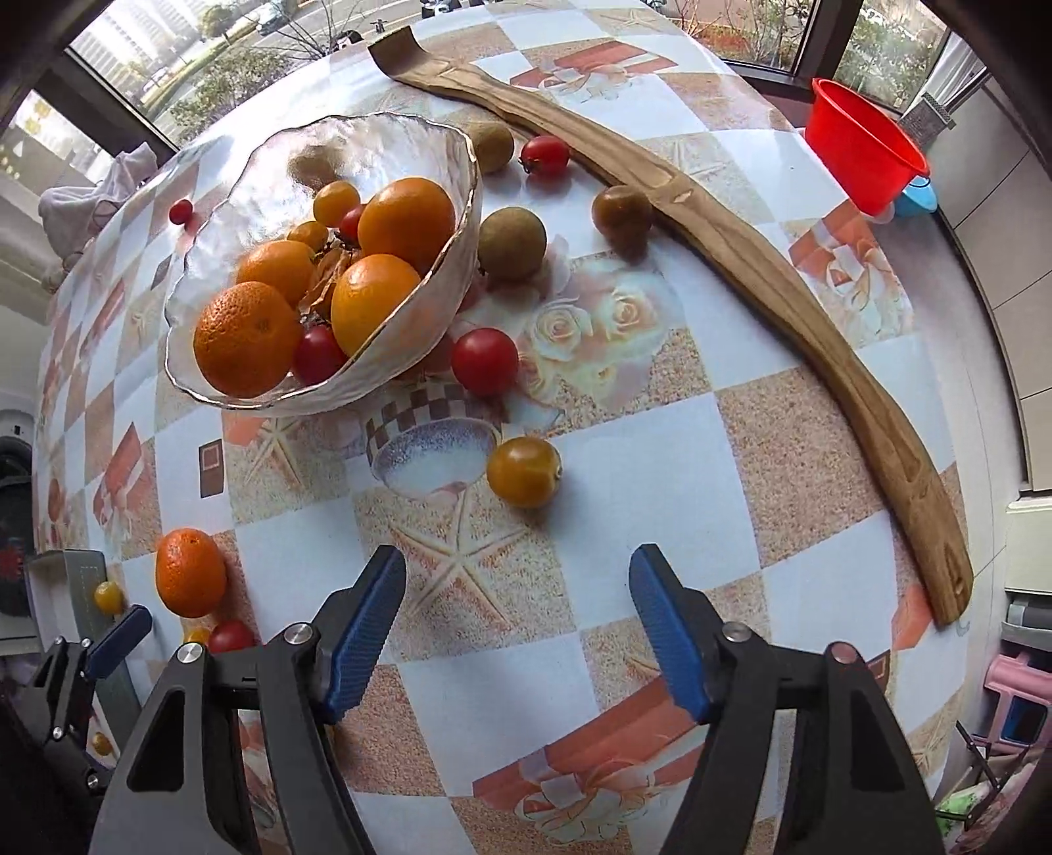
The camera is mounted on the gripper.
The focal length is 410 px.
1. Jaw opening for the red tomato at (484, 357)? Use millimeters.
It's about 21 millimeters across.
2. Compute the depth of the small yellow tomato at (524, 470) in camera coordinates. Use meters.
I'd say 0.112 meters.
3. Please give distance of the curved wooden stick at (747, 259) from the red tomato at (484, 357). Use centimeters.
Somewhere around 10.2 centimeters.
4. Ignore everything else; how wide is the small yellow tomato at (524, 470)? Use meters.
Probably around 0.021 meters.
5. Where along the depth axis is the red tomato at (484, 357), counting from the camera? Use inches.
Maybe 4.7 inches.
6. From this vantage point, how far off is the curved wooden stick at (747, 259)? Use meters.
Estimated at 0.117 meters.
